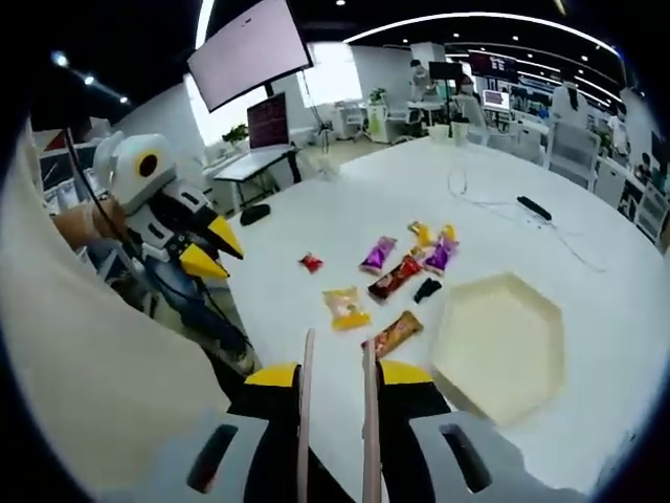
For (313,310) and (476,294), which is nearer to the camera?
(476,294)

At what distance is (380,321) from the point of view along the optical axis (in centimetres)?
30.3

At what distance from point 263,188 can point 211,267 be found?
3.023 meters

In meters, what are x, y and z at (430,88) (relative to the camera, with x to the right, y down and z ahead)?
(1.690, -3.150, 2.905)

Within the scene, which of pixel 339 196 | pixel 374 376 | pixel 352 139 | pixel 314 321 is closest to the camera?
pixel 374 376

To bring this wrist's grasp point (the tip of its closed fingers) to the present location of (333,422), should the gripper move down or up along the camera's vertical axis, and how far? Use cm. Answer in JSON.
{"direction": "down", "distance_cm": 13.6}

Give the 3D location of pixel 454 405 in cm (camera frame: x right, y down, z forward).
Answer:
(13.5, 16.9, 19.1)

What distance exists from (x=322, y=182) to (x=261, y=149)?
43.2 centimetres

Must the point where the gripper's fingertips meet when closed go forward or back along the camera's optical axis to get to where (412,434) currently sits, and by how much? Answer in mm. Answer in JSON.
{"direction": "back", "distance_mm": 79}

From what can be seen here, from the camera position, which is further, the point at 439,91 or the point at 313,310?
the point at 439,91

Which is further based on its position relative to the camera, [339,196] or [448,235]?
[339,196]

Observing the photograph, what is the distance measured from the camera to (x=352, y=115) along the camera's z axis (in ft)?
12.680

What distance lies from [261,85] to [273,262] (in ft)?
2.321

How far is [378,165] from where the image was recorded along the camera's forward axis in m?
0.751

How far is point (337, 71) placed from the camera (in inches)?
144.82

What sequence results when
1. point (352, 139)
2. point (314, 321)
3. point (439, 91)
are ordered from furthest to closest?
point (352, 139), point (439, 91), point (314, 321)

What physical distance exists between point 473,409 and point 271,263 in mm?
434

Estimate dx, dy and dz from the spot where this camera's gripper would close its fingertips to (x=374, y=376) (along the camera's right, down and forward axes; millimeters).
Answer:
(6, 2, -30)

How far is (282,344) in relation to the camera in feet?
0.998

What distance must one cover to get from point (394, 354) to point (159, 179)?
13.58 inches

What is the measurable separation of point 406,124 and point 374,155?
3300mm

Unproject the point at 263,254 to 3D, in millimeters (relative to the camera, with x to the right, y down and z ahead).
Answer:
(-171, -13, 481)

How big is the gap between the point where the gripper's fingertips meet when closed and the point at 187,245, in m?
0.174

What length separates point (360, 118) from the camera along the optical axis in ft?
12.279

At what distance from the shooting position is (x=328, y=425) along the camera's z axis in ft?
0.679

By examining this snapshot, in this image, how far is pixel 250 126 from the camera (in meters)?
0.873

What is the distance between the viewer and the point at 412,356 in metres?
0.253
